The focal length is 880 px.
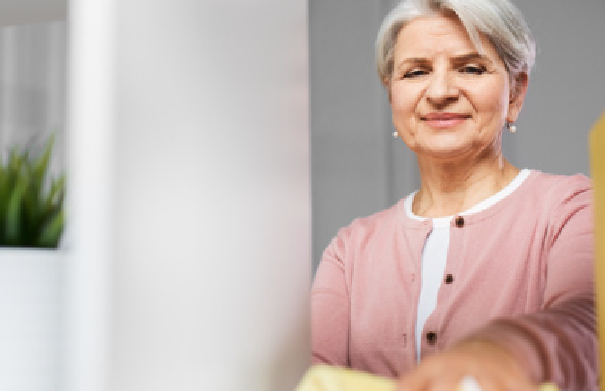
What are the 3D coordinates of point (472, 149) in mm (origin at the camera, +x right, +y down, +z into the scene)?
(258, -70, 1333)

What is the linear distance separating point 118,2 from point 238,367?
1.11 feet

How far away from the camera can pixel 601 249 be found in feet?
2.46

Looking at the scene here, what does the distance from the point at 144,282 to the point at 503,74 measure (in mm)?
846

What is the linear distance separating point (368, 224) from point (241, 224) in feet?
1.75

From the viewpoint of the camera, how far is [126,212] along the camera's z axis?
22.5 inches

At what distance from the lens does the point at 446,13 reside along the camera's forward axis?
1322 millimetres

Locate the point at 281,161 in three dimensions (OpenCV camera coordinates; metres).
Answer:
(-0.02, -0.03, 0.91)

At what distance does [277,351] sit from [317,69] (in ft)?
1.98

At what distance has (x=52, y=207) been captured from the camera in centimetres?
84

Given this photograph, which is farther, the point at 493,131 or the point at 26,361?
the point at 493,131

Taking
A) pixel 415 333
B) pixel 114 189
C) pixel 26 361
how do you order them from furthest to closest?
pixel 415 333 > pixel 26 361 > pixel 114 189

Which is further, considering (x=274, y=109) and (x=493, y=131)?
(x=493, y=131)

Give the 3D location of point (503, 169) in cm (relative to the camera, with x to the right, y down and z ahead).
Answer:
(30, -4, 132)

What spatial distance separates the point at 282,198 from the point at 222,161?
168 mm

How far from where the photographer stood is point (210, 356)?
2.30 feet

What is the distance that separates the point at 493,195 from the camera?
1.32m

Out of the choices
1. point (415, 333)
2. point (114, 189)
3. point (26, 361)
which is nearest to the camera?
point (114, 189)

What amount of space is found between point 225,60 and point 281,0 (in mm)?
199

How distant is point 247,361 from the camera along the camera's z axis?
30.7 inches

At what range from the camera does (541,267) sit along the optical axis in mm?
1243

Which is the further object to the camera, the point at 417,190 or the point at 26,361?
the point at 417,190

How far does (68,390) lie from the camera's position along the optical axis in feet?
1.81
